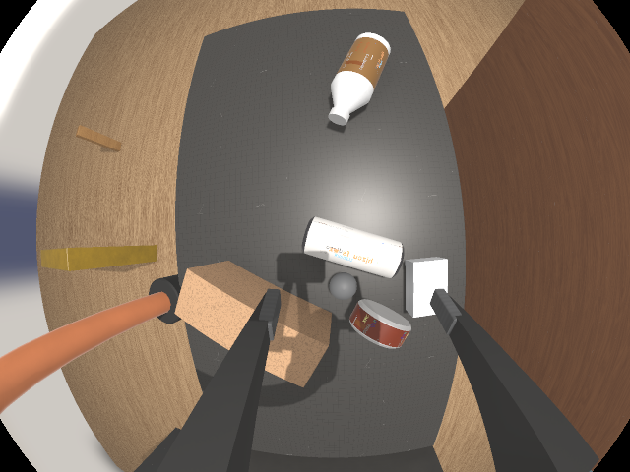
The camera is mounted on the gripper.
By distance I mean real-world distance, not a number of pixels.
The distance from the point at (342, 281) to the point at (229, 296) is 6 in.
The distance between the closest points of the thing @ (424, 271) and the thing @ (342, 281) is 3 in.
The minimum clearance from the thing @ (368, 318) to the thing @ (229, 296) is 1 in.
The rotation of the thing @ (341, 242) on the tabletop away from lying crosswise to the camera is 17 degrees.
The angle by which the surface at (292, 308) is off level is 90 degrees.
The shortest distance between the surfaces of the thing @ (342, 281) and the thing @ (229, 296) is 1 in.
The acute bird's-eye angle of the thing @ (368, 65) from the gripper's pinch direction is 69 degrees.
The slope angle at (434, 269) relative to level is 0 degrees.
